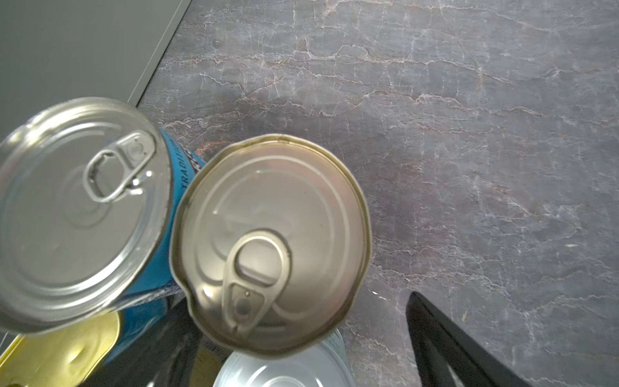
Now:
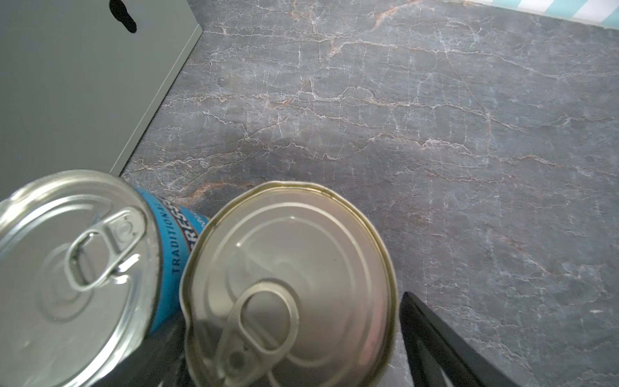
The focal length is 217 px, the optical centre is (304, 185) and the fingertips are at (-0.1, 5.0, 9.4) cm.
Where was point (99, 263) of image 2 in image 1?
[114, 180]
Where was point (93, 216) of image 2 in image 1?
[105, 140]
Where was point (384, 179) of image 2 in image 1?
[378, 133]
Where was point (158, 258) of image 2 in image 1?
[169, 168]
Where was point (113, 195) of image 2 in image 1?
[123, 121]
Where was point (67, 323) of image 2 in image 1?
[90, 229]
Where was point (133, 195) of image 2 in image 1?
[142, 121]
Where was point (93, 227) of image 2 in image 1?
[107, 148]
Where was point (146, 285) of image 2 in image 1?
[159, 193]
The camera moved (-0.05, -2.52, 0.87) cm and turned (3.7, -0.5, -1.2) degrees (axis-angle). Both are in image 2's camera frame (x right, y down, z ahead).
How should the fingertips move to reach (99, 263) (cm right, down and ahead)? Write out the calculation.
Match in image 1: (114, 180)
Lens distortion: small, but non-square pixels can throw off triangulation
Depth ≈ 8.1 cm
Right of the camera ≈ -7.7 cm
Down from the camera ≈ 2.7 cm
From the fingertips = (right, down, depth) − fingertips = (-7.7, 2.7, 8.1) − (-0.1, 5.0, 9.4) = (-7.6, -2.3, -1.3) cm
Would the fingertips close on that exact spot? no
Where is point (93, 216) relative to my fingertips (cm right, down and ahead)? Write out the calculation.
Match in image 1: (105, 140)
Lens distortion: small
Without the rotation = (105, 140) rotated by (-3.7, 0.5, 1.2) degrees = (112, 151)
Parallax in y = 151 − 216 = -65 px
Pixels from centre = 151 − 185 = -34 px
Depth = (focal length × move down − pixels from centre × move ahead) / parallax = (217 × (-2.52) − (-34) × 0.87) / (-65) = (-546.84 − (-29.58)) / (-65) = -517.26 / (-65) = 8.0 cm
Right of the camera = (x − centre x) × depth / focal length = (93 − 304) × 8.0 / 217 = -7.8 cm
Down from the camera = (y − centre y) × depth / focal length = (216 − 185) × 8.0 / 217 = 1.1 cm
From the fingertips = (right, down, depth) − fingertips = (-7.8, 1.1, 8.0) − (-0.1, 5.0, 9.4) = (-7.7, -3.9, -1.4) cm
Would the fingertips close on that exact spot? no
